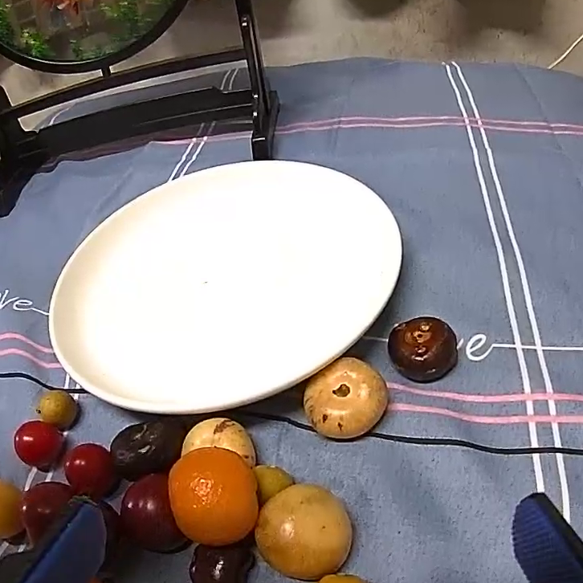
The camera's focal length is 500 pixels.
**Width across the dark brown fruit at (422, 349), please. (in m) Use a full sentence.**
The true width of the dark brown fruit at (422, 349) is 0.041m.

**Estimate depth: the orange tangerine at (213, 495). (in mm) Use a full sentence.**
The z-distance from the camera to the orange tangerine at (213, 495) is 204mm.

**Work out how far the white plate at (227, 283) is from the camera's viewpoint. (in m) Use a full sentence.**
Measured from the camera, the white plate at (227, 283) is 0.356m away.

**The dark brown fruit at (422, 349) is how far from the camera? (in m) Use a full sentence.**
The dark brown fruit at (422, 349) appears at a camera distance of 0.282m.

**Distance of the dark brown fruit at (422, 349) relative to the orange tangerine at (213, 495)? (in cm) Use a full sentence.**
The direct distance between the orange tangerine at (213, 495) and the dark brown fruit at (422, 349) works out to 14.7cm.

